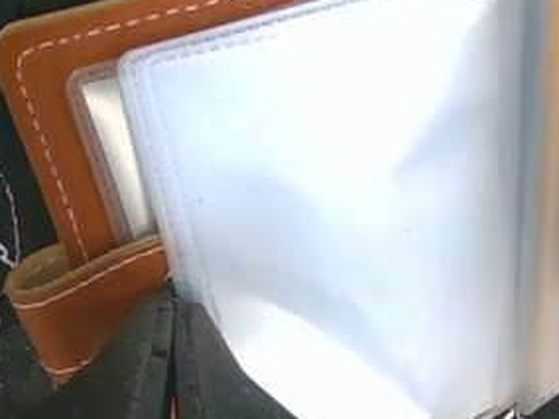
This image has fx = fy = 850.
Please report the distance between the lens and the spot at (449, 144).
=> 14.0 centimeters.
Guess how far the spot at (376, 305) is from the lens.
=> 15.2 centimeters.
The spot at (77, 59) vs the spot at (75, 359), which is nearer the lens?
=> The spot at (77, 59).
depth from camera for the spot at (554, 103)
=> 13.8 centimeters.
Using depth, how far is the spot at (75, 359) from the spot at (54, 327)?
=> 0.8 centimeters.
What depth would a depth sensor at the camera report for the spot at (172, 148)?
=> 12.9 centimeters.
